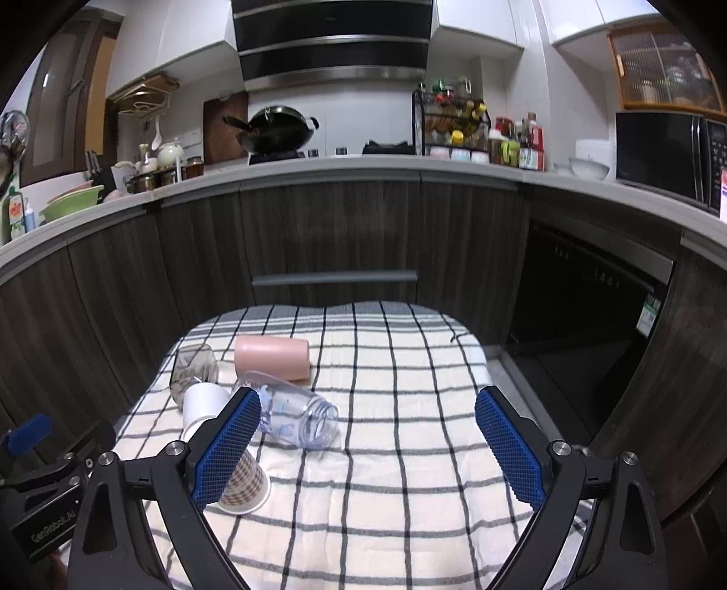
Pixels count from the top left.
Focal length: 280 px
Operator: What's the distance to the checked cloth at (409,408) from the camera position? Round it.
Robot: 0.35 metres
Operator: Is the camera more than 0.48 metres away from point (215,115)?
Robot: yes
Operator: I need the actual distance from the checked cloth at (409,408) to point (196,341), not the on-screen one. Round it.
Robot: 0.43 metres
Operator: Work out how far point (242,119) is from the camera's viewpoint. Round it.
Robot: 1.08 metres
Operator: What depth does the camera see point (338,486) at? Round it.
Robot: 0.25 metres
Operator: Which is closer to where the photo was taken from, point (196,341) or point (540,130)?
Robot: point (196,341)
